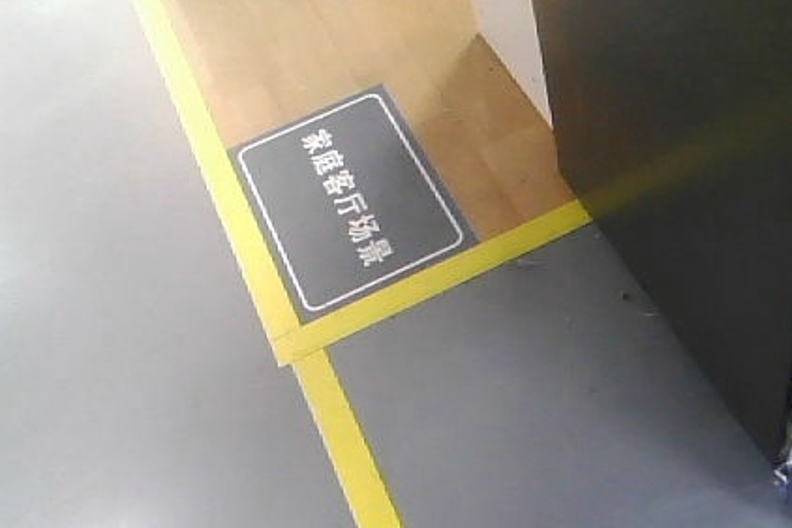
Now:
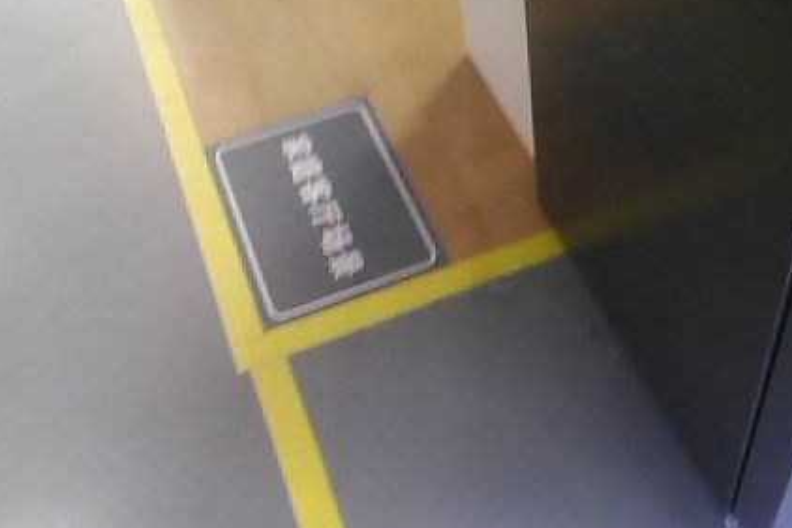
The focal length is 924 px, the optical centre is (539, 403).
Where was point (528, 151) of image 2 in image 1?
[545, 125]
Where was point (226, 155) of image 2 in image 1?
[248, 154]
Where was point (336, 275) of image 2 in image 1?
[366, 264]
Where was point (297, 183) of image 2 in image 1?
[320, 176]
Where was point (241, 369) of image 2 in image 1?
[281, 363]
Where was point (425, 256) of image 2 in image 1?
[453, 238]
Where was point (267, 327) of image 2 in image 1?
[303, 321]
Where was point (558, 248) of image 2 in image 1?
[584, 219]
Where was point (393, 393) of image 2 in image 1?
[431, 375]
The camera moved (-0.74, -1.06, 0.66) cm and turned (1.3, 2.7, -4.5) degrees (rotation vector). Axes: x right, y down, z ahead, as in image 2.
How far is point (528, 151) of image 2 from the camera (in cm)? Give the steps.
Same point in image 1: (545, 125)
Lens distortion: small
Without the rotation = (545, 125) rotated by (-1.3, -2.7, 4.5) degrees = (522, 147)
Parallax in x = 522 - 528 = -6 px, too small to triangulate
Depth by eye ≈ 151.2 cm
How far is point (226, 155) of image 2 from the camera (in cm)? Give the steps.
Same point in image 1: (248, 154)
Lens distortion: small
Without the rotation = (248, 154) rotated by (-1.3, -2.7, 4.5) degrees = (221, 149)
Parallax in y = 149 - 155 = -6 px, too small to triangulate
Depth by eye ≈ 157.0 cm
